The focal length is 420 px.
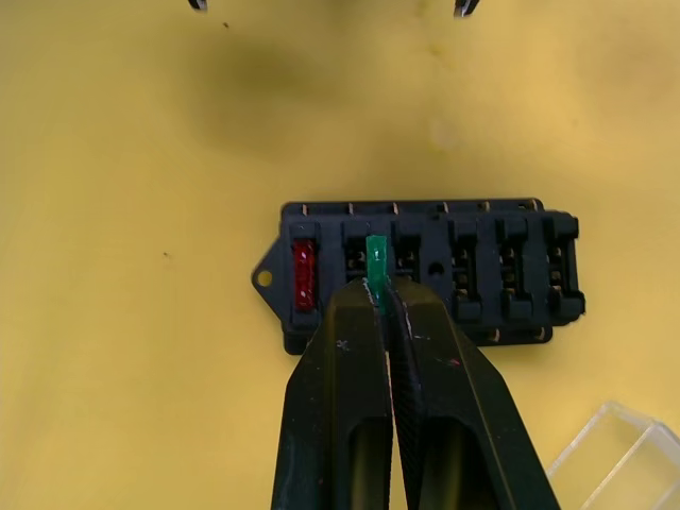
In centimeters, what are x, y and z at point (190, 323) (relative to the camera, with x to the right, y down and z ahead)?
(-5.1, 2.4, 13.9)

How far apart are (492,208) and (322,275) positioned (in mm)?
62

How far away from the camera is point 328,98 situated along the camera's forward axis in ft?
0.50

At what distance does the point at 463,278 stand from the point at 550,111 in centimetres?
8.2

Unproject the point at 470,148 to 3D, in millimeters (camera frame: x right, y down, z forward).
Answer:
(48, -39, 154)

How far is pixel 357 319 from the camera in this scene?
0.07 meters

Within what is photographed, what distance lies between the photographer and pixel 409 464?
0.217 ft

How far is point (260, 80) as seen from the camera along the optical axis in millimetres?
150

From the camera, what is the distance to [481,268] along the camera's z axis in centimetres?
12.6

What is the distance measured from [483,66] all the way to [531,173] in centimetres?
4.6

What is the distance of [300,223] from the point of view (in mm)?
123

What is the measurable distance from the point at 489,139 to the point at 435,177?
27 millimetres

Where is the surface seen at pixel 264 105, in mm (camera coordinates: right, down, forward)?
(-28, -53, 149)

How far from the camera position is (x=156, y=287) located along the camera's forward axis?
0.459ft

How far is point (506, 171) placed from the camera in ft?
0.50

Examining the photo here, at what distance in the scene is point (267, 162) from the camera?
0.483 feet

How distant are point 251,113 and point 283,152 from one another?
1.9 cm

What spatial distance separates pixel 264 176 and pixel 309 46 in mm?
53
